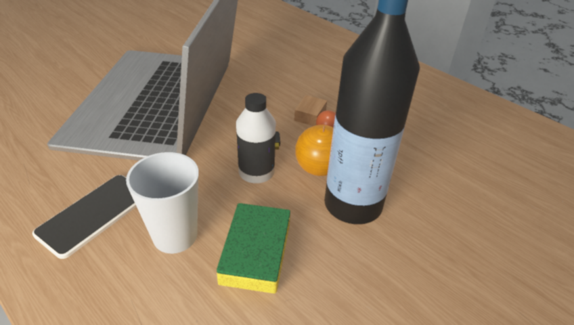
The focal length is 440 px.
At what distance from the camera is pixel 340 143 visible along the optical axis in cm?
56.1

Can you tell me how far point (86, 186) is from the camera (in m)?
0.668

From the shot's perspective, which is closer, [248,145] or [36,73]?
[248,145]

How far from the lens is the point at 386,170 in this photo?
0.573 m

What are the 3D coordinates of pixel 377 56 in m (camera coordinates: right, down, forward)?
(0.096, -0.113, 0.473)

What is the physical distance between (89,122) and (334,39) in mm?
589

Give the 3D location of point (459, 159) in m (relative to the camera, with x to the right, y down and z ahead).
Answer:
(0.291, -0.005, 0.748)

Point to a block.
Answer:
(309, 110)

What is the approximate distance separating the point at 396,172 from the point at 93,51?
27.97 inches

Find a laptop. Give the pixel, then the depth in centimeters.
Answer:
(151, 95), 83.5 centimeters

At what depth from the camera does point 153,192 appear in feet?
1.904

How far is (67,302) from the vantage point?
0.525 m

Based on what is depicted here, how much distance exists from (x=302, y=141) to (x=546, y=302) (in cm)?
38.1

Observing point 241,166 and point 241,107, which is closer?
point 241,166

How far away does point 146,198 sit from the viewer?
0.499 m

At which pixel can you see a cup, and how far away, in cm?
[169, 212], 51.9 cm

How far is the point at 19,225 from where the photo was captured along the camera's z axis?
609 millimetres

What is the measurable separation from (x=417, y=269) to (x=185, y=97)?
0.389 meters

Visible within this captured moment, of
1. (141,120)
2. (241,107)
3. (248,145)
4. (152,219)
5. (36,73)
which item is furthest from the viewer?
(36,73)

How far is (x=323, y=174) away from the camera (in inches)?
26.63

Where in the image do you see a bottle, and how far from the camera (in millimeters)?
(256, 140), 631 millimeters
